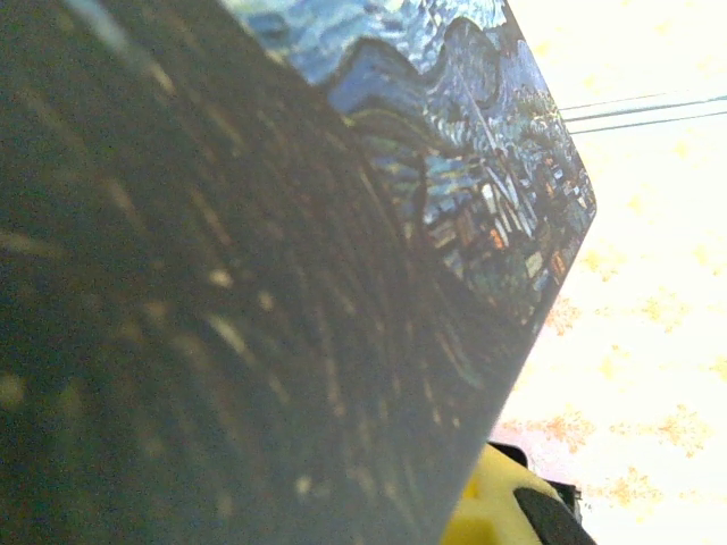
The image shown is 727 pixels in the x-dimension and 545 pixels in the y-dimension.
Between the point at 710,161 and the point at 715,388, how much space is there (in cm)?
29.0

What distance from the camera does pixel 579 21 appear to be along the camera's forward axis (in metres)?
0.478

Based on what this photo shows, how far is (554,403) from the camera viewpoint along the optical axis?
0.558 metres

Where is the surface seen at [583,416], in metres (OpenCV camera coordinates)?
(0.278, 0.176, 0.546)

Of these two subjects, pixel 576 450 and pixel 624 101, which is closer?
pixel 576 450

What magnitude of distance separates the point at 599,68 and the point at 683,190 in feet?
0.638

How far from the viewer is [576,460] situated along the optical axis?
0.536 metres

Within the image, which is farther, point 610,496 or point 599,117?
point 599,117

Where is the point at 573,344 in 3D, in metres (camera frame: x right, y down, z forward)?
(0.276, 0.091, 0.570)

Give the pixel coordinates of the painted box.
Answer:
(477, 170)

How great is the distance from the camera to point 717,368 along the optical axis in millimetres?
520

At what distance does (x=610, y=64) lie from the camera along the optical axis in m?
0.538

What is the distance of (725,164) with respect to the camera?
1.873 feet

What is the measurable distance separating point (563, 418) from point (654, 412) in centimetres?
10.2

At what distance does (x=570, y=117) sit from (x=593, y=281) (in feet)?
0.751

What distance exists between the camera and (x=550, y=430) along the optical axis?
55.2 cm

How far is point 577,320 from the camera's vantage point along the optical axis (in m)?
0.576
